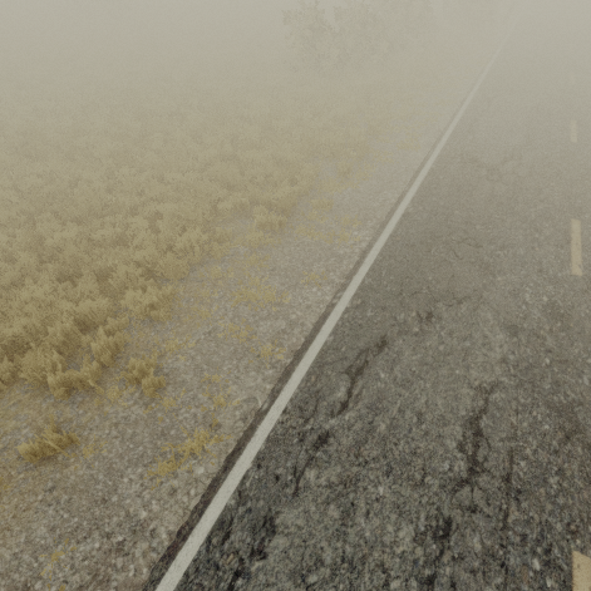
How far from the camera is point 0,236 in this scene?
27.5ft

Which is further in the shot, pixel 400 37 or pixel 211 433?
pixel 400 37

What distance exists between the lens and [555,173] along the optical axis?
35.6 ft

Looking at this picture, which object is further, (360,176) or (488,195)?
(360,176)

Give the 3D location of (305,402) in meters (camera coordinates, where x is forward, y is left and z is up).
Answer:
(5.54, -0.14, -1.48)

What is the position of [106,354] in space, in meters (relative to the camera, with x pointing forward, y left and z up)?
(5.97, 2.84, -0.89)

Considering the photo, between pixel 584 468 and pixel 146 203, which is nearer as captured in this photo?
pixel 584 468

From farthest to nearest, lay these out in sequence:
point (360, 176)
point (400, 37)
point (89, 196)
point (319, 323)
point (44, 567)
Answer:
point (400, 37) > point (360, 176) > point (89, 196) > point (319, 323) > point (44, 567)

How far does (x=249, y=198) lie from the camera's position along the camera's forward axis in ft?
33.4

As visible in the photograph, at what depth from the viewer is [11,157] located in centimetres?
1169

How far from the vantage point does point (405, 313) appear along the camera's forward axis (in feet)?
22.5

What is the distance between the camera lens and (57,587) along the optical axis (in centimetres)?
404

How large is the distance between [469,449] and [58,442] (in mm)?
5171

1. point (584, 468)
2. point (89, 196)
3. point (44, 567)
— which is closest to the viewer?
point (44, 567)

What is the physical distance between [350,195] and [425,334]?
518 centimetres

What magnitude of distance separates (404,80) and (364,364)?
52.2 feet

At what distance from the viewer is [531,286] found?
7322 mm

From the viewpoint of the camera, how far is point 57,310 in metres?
6.66

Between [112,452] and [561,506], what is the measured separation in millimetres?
5382

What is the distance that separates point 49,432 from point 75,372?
94cm

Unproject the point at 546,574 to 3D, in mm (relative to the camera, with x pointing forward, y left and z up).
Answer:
(3967, -2492, -2770)

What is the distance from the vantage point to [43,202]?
9506 mm
